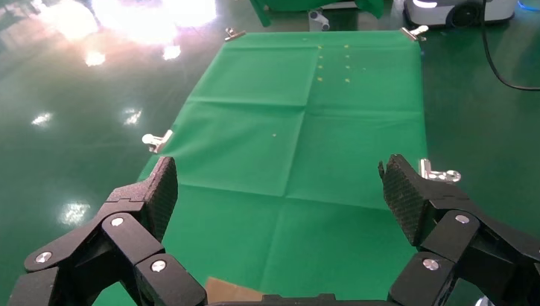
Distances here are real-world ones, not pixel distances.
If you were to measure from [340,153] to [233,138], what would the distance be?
239 millimetres

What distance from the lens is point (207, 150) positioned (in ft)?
2.360

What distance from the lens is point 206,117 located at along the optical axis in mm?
786

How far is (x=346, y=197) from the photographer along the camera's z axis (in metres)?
0.615

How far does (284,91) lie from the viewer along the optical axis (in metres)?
0.827

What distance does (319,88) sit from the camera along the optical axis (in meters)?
0.823

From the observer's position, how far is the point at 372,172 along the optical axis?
64.5 cm

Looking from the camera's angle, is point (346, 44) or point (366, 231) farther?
point (346, 44)

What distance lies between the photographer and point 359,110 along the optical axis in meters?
0.757

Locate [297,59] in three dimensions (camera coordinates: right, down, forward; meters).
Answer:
(0.077, -0.265, 0.914)

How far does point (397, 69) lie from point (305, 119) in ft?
0.966

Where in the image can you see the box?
[229, 291]

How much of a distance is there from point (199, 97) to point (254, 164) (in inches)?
10.80

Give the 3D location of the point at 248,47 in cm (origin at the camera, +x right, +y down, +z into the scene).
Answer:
(-6.6, -32.0, 97.5)

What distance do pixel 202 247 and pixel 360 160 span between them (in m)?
0.352

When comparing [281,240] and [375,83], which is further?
[375,83]

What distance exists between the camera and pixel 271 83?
2.798 ft

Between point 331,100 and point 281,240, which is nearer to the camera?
point 281,240
